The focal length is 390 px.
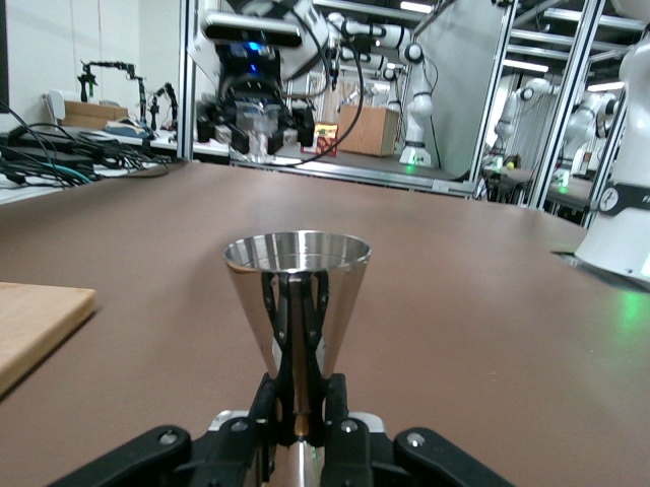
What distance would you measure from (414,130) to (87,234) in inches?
88.92

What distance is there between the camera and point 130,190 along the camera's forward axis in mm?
791

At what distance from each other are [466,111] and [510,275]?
1819mm

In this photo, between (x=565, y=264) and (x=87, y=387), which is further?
(x=565, y=264)

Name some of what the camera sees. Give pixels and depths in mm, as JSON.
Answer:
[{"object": "jigger", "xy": [297, 289], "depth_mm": 105}]

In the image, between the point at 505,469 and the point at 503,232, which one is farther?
the point at 503,232

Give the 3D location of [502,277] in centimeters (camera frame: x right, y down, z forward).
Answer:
(25.2, 4.4, 56.9)

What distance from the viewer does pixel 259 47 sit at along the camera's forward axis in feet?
1.456

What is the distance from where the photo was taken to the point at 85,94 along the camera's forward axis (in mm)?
2361

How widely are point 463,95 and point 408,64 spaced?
0.410 m

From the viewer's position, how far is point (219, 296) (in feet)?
1.282

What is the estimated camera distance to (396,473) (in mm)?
105

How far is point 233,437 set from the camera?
0.112 m

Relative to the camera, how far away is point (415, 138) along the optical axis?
2476mm

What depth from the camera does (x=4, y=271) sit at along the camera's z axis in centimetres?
37.9

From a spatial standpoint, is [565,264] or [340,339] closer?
[340,339]

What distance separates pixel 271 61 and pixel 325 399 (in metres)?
0.431

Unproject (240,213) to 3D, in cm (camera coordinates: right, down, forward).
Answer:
(-16.3, -6.3, 72.5)
